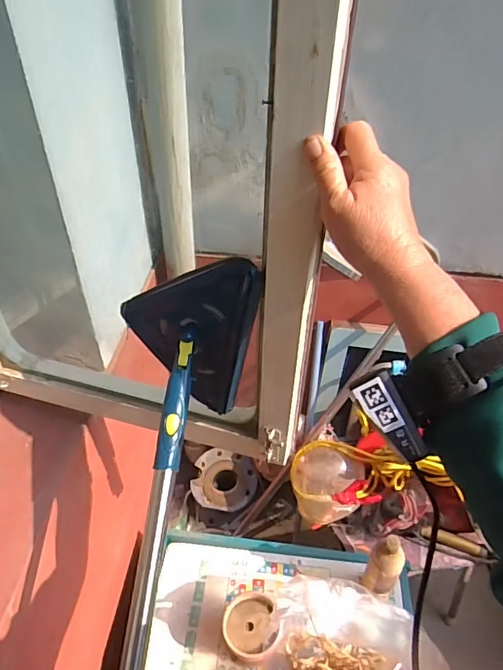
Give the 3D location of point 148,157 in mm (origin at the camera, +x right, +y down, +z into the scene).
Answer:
(-226, -391, 1021)

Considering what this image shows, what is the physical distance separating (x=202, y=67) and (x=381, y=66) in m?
0.345

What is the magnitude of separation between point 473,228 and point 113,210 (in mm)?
840

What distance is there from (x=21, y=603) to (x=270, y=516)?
1.190 m

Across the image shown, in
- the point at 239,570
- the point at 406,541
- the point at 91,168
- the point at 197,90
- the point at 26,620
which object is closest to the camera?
the point at 26,620

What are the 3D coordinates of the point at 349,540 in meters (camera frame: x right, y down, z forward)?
(0.252, 0.527, 1.190)

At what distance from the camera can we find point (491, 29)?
2.809 ft

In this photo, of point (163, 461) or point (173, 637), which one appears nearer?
point (163, 461)

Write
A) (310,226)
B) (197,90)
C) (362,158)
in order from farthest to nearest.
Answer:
(197,90) > (310,226) > (362,158)

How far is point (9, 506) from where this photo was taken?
0.666 metres

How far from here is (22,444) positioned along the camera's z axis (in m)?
0.744

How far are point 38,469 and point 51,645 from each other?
269 mm

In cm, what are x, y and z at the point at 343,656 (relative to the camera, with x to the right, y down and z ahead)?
(17.4, 61.0, 87.8)

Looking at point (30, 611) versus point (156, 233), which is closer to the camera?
point (30, 611)

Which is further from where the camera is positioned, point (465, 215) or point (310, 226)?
point (465, 215)

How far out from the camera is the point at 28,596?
610 mm

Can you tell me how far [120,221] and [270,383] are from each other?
503mm

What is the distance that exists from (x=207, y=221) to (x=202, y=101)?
0.871ft

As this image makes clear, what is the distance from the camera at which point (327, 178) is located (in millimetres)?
345

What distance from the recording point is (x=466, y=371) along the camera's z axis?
11.91 inches

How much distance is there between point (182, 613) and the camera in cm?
100.2

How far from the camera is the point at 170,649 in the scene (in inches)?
37.58

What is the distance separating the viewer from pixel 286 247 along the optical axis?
0.426m
